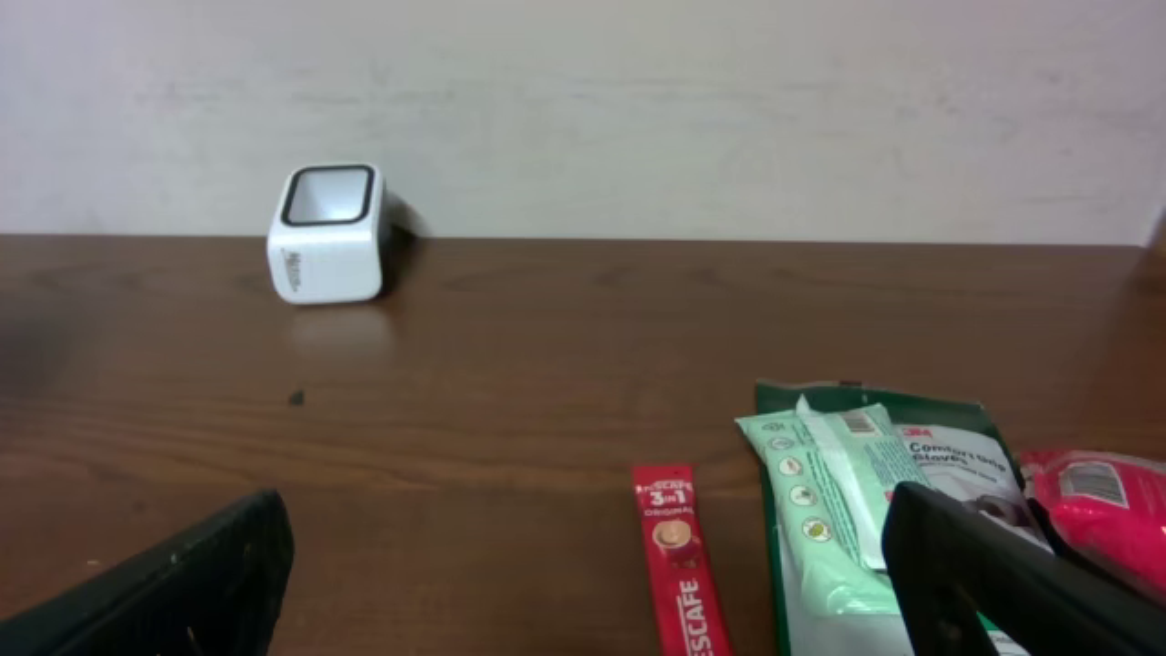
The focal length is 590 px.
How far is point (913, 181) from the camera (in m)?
0.567
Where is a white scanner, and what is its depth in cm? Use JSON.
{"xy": [328, 232], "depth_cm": 46.8}
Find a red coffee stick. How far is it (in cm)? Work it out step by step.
Position in the image: (675, 558)
Opposite edges: (647, 569), (706, 556)
Span in pixels = √((706 − 647)² + (569 − 556)²) = 60 px
Real span ≈ 2.8 cm
Distance = focal length × real span ÷ span in pixels = 590 × 2.8 ÷ 60 = 27.5 cm
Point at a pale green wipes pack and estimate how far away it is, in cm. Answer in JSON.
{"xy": [829, 492], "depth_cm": 28.1}
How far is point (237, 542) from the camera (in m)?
0.080
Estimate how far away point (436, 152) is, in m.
0.570
